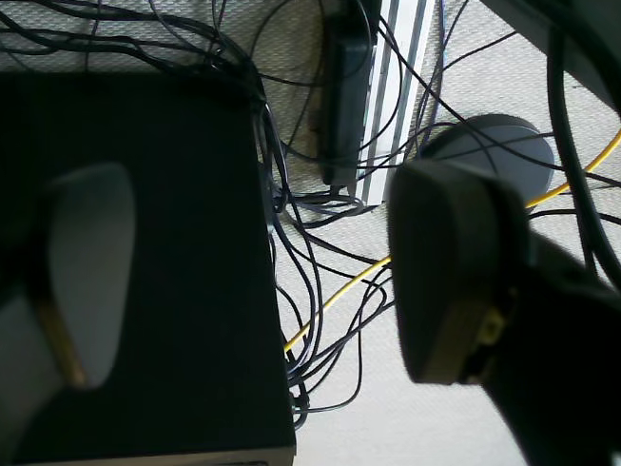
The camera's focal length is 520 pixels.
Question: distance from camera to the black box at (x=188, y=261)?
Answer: Depth: 39.5 cm.

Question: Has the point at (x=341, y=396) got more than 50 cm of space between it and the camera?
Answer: yes

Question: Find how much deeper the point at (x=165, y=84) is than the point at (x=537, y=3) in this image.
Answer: Something like 29.5 cm.

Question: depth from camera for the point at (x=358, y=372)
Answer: About 90.6 cm.

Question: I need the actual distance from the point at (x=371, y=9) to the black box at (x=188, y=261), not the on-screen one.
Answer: My estimate is 37.6 cm.

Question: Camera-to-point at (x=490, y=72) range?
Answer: About 68.3 cm.

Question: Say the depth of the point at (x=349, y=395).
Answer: Around 94.2 cm.

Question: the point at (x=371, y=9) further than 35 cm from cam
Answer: yes

